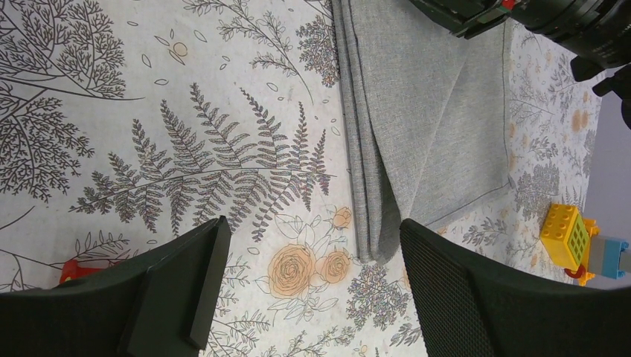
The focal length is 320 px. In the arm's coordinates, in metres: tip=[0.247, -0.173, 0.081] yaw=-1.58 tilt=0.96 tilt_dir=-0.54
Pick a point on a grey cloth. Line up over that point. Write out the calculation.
Grey cloth: at (425, 85)
Where the gripper would land: (248, 202)
Error right in the picture ≈ 0.164 m
Error up in the picture ≈ 0.093 m
Picture right, in the arm's axes = (cos(yaw), sin(yaw)) = (cos(-1.58), sin(-1.58)) = (-0.009, -1.000)
Picture up, in the arm's axes = (-sin(yaw), cos(yaw)) = (1.000, -0.009)
Move = error right * picture right + error up * picture up = 0.164 * (-0.009, -1.000) + 0.093 * (1.000, -0.009) = (0.092, -0.165) m
New position = tip + move = (0.247, -0.173) + (0.092, -0.165) = (0.339, -0.338) m
Distance to move = sqrt(0.092^2 + (-0.165)^2) = 0.189 m
Lined up before moving (within 0.02 m)? 0.189 >= 0.02, so no
